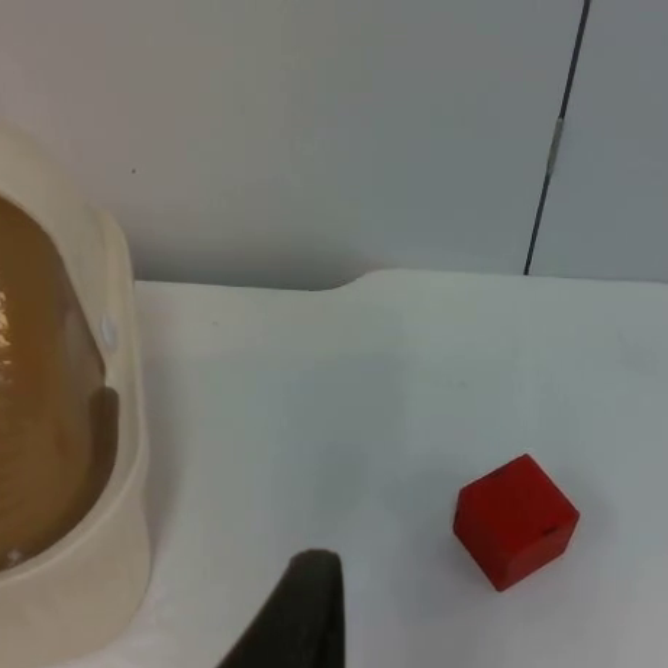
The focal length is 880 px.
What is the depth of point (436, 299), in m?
0.688
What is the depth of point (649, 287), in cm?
70.0
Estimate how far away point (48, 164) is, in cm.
43.7
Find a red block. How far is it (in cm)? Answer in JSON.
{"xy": [515, 518], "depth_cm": 50.3}
